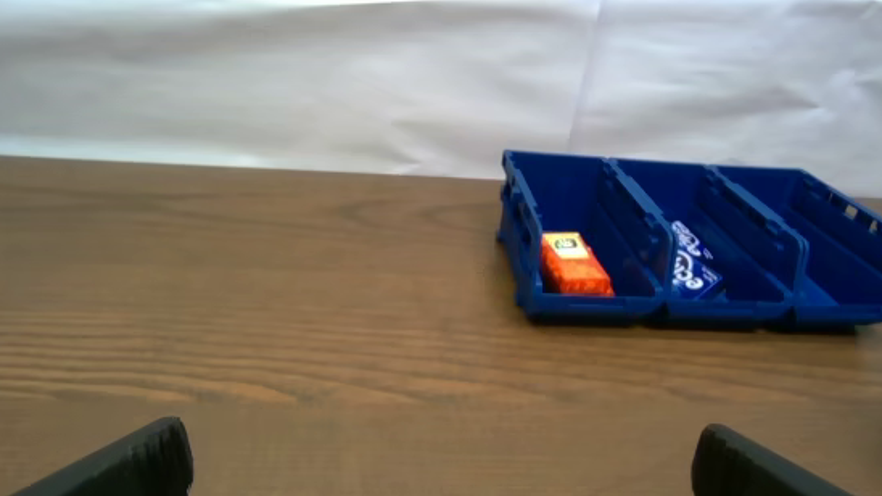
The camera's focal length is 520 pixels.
Estimate the left/right move needed to align the gripper with the orange box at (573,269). I need it in centimeters. Tell me briefly. Answer: Roughly 8.6 cm to the right.
I need the approach-axis distance from the fingertips to the orange box. I need it in centimeters. Tell me briefly. Answer: Approx. 27.5 cm.
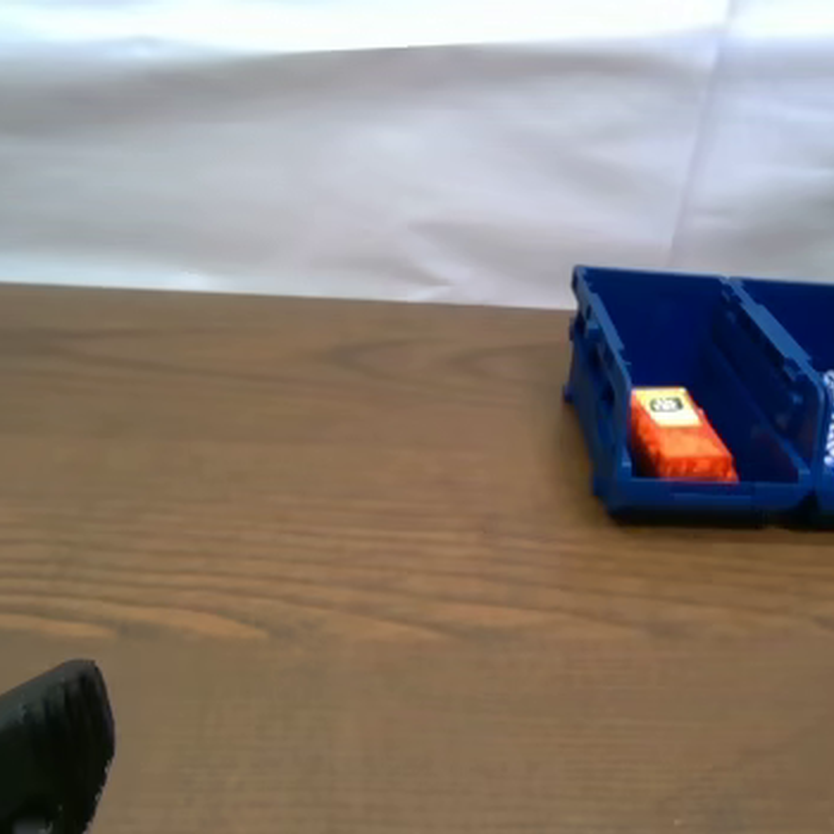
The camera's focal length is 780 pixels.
Estimate the left/right move needed to align the gripper with the orange box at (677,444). I need it in centimeters. Tell me briefly. Answer: Roughly 8.6 cm to the right.
I need the approach-axis distance from the fingertips to the orange box. I need it in centimeters. Tell me briefly. Answer: Approx. 27.4 cm.
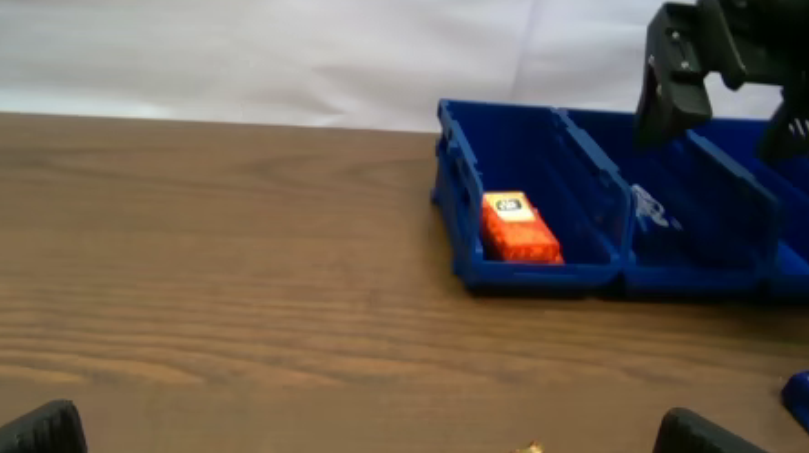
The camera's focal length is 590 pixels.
Estimate the left/right move needed to align the gripper with the orange box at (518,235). I need it in centimeters. Tell me briefly. Answer: Roughly 8.6 cm to the right.
I need the approach-axis distance from the fingertips to the orange box. I need it in centimeters. Tell me briefly. Answer: Approx. 27.4 cm.
